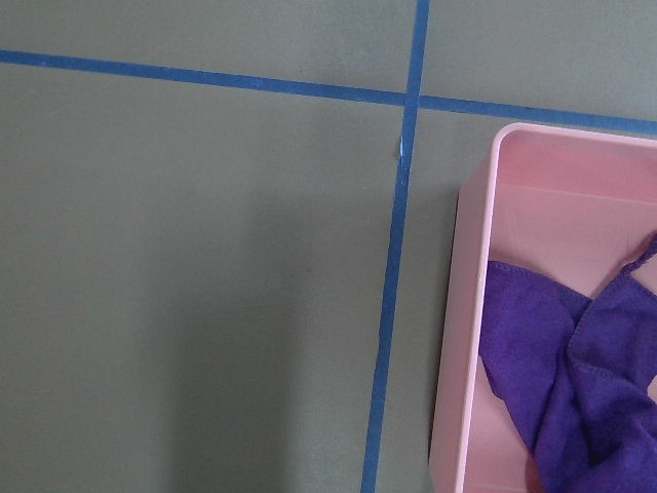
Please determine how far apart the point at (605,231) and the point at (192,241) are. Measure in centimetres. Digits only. 31.0
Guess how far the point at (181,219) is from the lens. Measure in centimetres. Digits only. 36.2
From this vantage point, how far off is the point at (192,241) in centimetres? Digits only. 36.1
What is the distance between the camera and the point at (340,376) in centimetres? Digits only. 35.3
